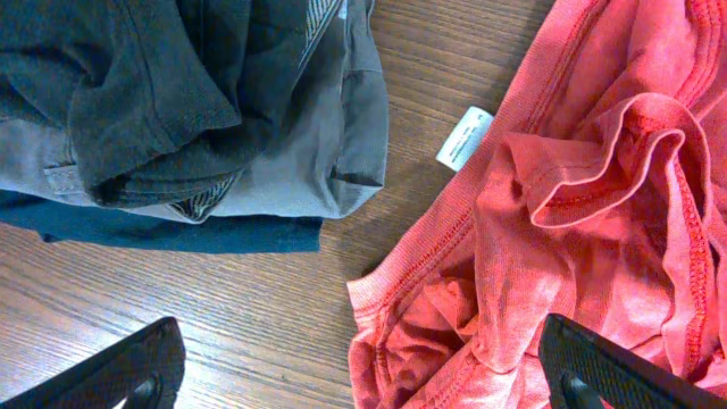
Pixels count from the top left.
Distance from the fingertips to the cloth at (571,228): one hundred six millimetres.
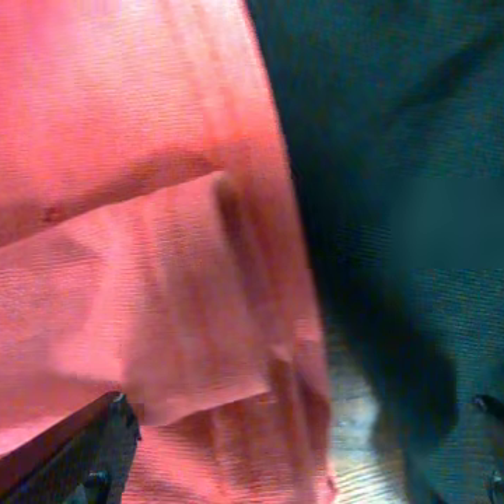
Distance from the fingertips to the fabric at (81,261): fifty-nine millimetres.
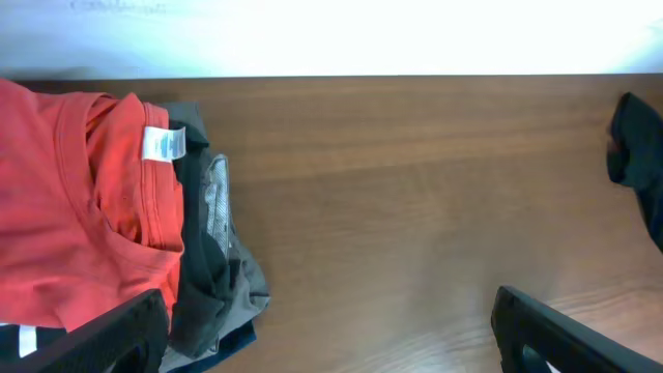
Distance from the fingertips to the cloth at (93,213): two hundred sixty-five millimetres.
